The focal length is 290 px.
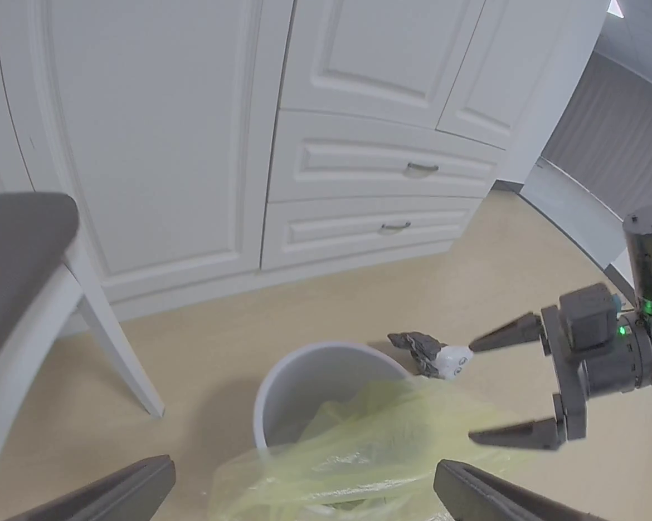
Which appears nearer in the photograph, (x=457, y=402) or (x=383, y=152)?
(x=457, y=402)

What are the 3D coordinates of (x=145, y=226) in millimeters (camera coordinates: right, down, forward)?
(-321, -72, 470)

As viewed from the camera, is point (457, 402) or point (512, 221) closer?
point (457, 402)

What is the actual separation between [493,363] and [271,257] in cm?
69.1

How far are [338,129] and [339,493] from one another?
573mm

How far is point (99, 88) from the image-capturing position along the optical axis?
11.90 inches

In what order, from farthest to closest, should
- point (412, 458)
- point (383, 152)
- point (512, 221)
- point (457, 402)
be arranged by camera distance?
point (512, 221)
point (383, 152)
point (457, 402)
point (412, 458)

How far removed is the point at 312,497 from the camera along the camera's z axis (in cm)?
19.4

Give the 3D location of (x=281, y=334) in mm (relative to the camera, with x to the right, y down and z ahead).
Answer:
(-106, 172, 658)

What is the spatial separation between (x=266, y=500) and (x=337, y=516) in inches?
2.86

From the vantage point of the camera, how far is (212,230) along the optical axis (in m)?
0.555

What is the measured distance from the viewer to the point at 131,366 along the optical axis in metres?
0.326

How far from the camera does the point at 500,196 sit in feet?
6.700

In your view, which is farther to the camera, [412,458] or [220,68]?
[220,68]

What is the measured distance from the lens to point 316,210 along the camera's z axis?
2.167 feet

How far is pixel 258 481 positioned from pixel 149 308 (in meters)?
0.538

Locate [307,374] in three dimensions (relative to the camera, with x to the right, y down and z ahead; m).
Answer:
(-0.026, 0.162, 0.391)

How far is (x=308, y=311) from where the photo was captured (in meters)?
0.732

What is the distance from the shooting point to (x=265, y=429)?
12.28 inches

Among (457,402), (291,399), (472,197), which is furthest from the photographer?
(472,197)

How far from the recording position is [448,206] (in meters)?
0.908

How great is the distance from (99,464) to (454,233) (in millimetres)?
1225

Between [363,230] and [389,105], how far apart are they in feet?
1.071
